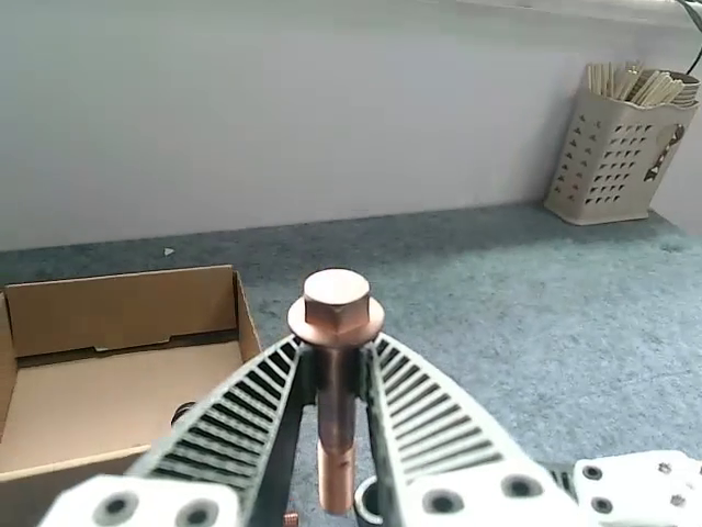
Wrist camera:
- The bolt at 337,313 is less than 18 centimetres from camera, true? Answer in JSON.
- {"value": true}
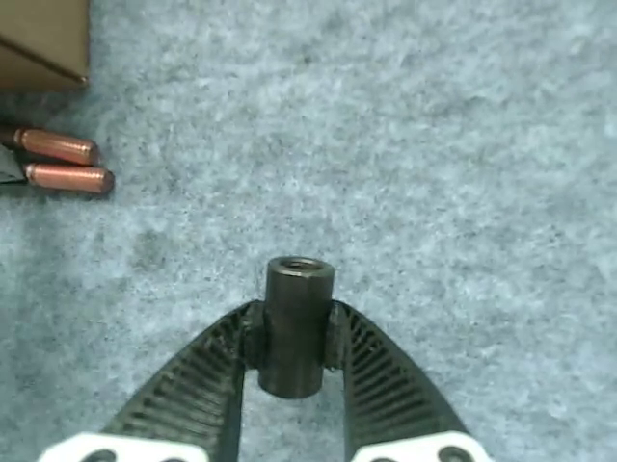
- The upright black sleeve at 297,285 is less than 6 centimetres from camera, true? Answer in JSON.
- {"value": false}
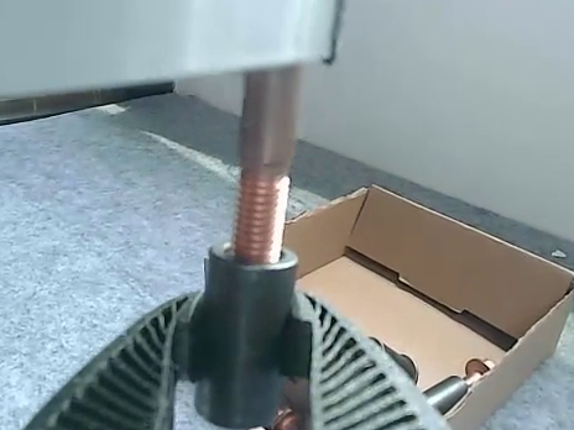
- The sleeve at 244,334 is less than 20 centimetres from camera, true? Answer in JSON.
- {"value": true}
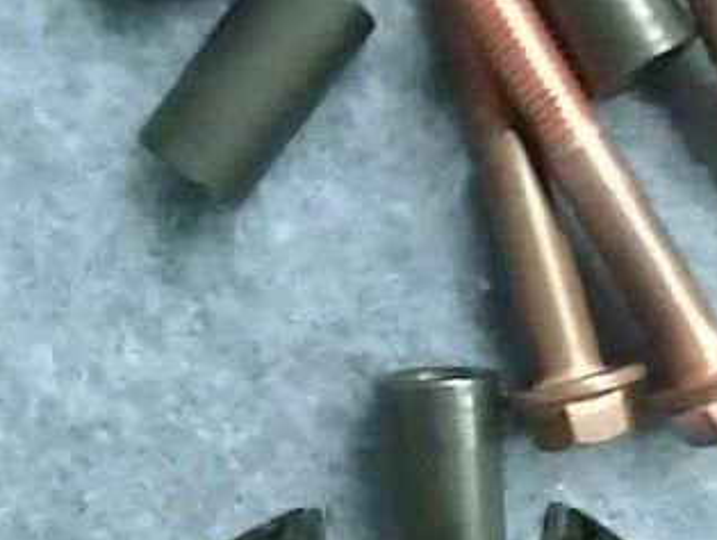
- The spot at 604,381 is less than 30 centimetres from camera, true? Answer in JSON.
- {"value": true}
